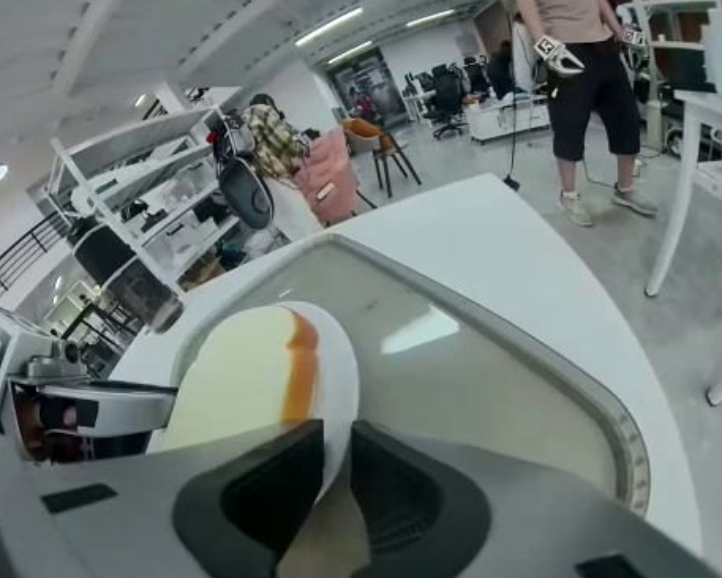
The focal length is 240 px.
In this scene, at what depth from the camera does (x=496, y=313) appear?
13.6cm

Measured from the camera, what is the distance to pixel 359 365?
148 millimetres

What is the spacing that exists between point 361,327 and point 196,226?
228.9 centimetres

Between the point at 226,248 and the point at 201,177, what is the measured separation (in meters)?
0.811

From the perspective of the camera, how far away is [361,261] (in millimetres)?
241

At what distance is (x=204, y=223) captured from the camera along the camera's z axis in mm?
2001

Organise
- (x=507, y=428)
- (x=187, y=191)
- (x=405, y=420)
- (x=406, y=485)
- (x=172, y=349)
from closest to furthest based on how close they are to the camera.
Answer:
(x=406, y=485)
(x=507, y=428)
(x=405, y=420)
(x=172, y=349)
(x=187, y=191)

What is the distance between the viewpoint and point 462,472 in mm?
62

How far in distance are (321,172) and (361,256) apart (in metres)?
2.063

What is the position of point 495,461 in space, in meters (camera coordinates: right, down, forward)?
(0.047, 0.058, 0.065)

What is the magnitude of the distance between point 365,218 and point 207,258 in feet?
7.589

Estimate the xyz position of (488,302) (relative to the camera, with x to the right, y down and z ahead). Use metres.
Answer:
(0.081, 0.008, 0.144)

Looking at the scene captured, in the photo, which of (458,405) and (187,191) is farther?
(187,191)

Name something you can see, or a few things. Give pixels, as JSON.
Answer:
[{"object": "person", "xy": [571, 16]}, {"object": "plate", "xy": [337, 376]}, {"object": "bread", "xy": [226, 379]}]

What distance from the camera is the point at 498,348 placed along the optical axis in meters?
0.120

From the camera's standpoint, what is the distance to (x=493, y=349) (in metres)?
0.120

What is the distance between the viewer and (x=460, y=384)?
114mm
